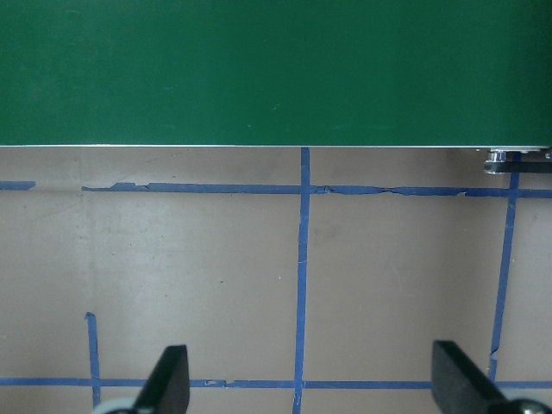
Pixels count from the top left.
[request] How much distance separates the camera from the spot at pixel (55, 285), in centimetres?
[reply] 46.6
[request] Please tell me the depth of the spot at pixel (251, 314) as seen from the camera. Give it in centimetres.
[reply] 47.4
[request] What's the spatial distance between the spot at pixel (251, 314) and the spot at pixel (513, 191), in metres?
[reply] 0.333
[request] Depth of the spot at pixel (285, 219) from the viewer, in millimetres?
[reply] 457
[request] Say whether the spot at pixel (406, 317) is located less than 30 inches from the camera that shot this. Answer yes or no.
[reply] Yes
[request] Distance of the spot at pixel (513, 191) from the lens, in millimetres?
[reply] 456
